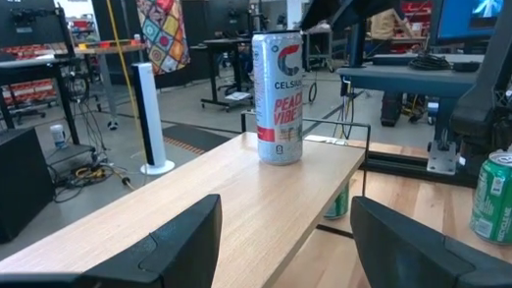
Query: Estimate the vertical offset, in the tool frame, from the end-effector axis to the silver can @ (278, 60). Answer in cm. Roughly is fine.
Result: up by 3 cm
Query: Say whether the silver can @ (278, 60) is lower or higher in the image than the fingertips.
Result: higher
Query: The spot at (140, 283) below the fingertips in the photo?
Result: yes
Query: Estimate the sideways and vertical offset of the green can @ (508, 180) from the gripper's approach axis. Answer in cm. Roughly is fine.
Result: right by 32 cm, down by 12 cm
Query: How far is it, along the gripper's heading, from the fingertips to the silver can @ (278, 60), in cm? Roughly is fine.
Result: ~26 cm
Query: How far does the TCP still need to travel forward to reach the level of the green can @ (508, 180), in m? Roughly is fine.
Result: ~0.28 m
